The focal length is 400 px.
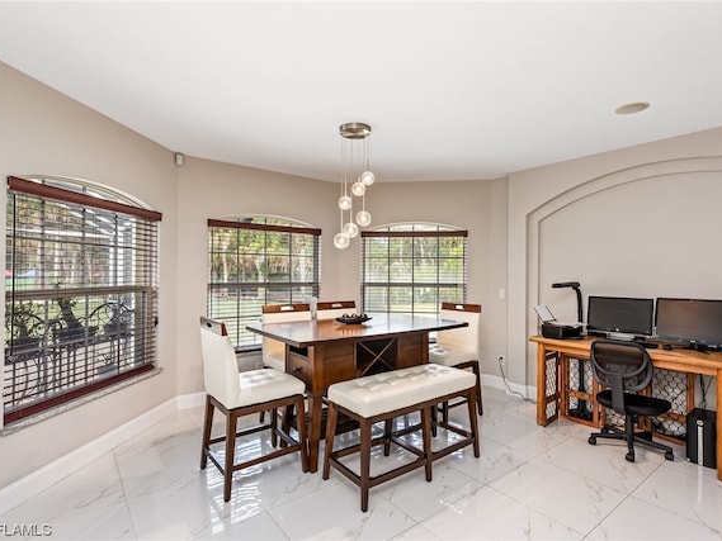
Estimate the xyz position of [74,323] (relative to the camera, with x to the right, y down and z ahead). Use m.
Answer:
(-1.98, 0.37, 2.85)

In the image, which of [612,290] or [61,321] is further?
[612,290]

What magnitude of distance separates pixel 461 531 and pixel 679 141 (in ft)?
11.0

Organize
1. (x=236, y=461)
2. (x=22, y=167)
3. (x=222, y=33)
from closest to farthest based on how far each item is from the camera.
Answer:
(x=222, y=33), (x=22, y=167), (x=236, y=461)

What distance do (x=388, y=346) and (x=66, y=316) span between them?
2.26 metres

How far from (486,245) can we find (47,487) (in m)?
4.41

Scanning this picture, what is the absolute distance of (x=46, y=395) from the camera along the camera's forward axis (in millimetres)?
2663

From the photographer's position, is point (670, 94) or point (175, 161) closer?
point (670, 94)

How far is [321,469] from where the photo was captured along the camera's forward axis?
276 centimetres

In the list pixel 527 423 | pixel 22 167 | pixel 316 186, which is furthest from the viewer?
pixel 316 186

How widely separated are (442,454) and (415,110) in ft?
7.63

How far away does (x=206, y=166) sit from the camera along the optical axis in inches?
160

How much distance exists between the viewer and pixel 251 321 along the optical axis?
446 cm

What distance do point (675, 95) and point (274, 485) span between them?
3.54 m

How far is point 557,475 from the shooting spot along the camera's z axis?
2.65 meters

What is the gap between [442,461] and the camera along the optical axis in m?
2.85

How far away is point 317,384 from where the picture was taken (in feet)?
9.01

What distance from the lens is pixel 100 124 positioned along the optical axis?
9.76 ft

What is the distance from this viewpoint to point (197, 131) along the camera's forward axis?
326cm

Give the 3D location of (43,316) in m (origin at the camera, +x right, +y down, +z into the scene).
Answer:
(-2.01, 0.29, 2.62)

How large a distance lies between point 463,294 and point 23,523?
420cm

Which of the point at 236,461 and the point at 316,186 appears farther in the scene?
the point at 316,186

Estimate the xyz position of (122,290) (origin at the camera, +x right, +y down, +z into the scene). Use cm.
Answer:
(-190, 16, 326)
